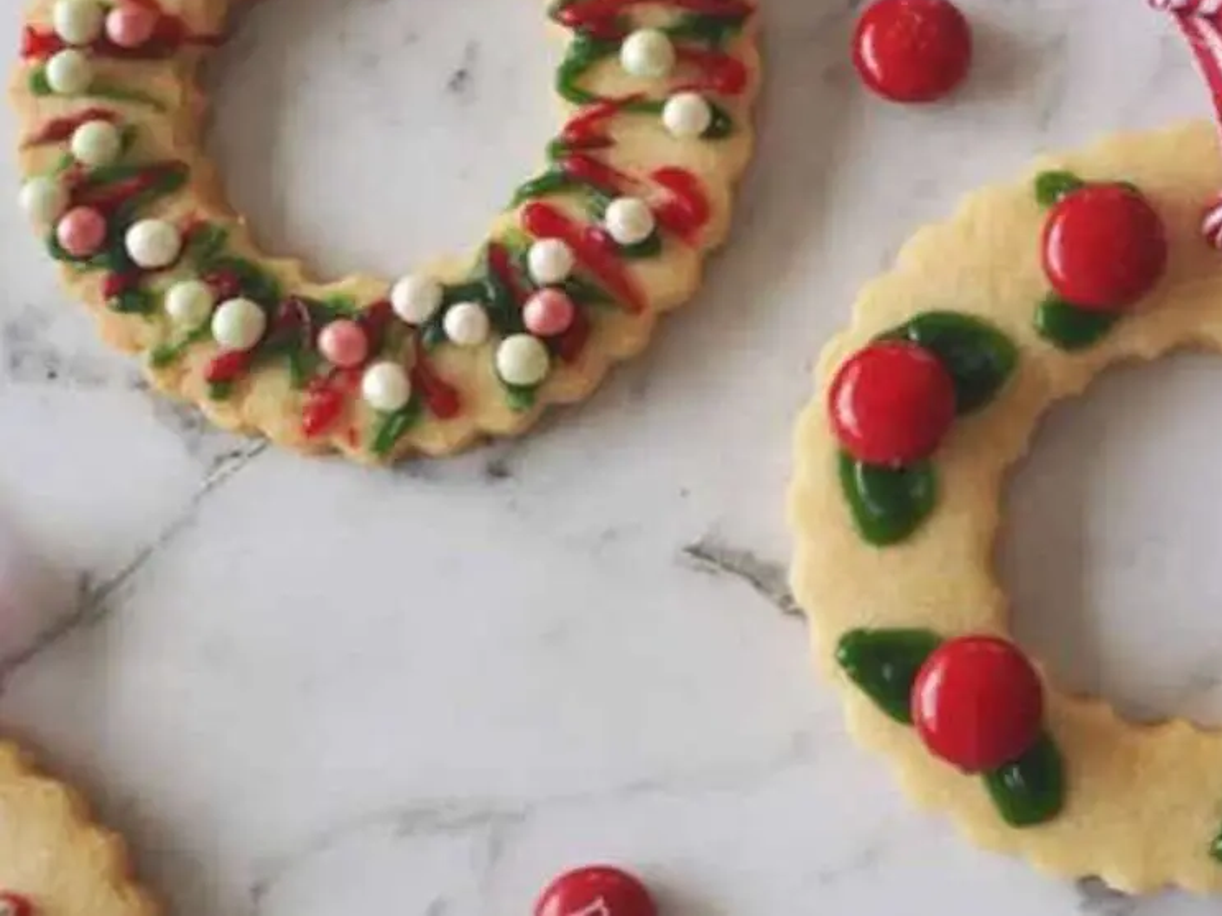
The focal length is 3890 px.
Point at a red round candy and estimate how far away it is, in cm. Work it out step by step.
Position in the image: (977, 703)
Edge pixels: (971, 638), (984, 772)
Span in the image = sqrt((984 - 971)**2 + (772 - 638)**2) = 135 px
Real span ~ 1.4 cm
Distance = focal length * real span / span in the image = 3890 * 1.4 / 135 = 40.3 cm
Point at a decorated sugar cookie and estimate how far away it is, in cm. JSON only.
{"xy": [1143, 301], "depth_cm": 41.5}
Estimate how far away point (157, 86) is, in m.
0.43
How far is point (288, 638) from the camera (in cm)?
42.8
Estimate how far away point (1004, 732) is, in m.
0.40
